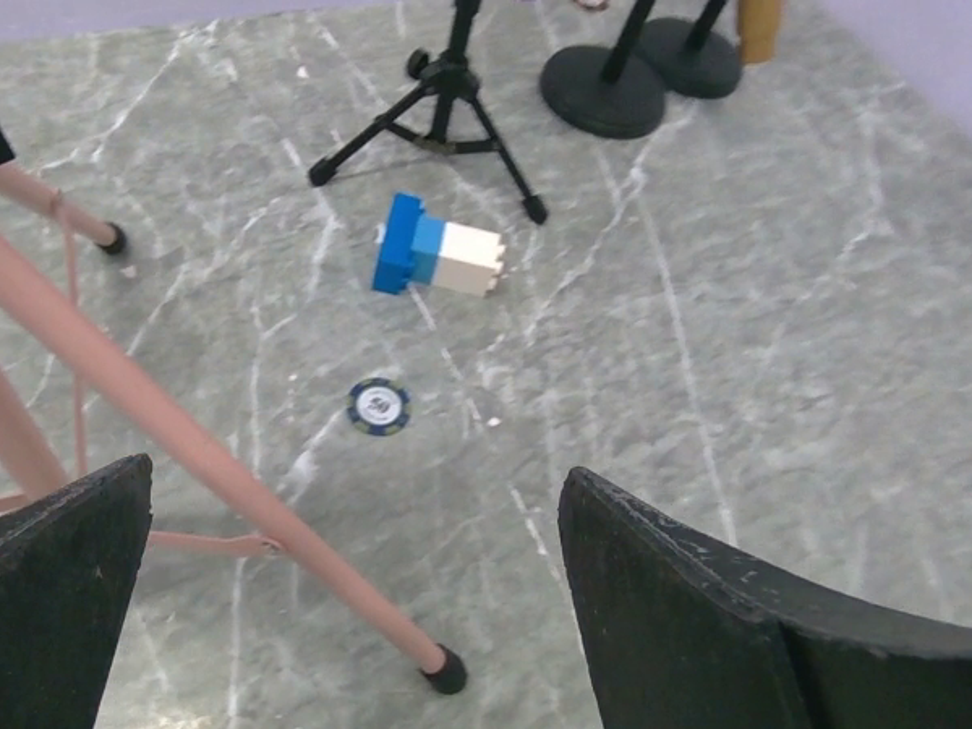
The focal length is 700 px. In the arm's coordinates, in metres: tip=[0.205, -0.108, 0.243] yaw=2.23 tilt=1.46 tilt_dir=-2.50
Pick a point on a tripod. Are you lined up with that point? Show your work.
Tripod: pixel (444, 76)
Spot straight below the gripper: (309, 684)
Gap right in the picture ≈ 0.064 m
Gap up in the picture ≈ 0.380 m
Picture right, in the arm's axes = (cos(yaw), sin(yaw)) = (cos(2.23), sin(2.23)) = (-0.612, 0.790)
Picture up, in the arm's axes = (-sin(yaw), cos(yaw)) = (-0.790, -0.612)
Move = gap right * picture right + gap up * picture up = 0.064 * (-0.612, 0.790) + 0.380 * (-0.790, -0.612) = (-0.339, -0.182) m
Target = tip + move = (0.205, -0.108) + (-0.339, -0.182) = (-0.134, -0.290) m
Distance to move = sqrt((-0.339)^2 + (-0.182)^2) = 0.385 m
Lined up (within 0.02 m)? 0.385 >= 0.02, so no
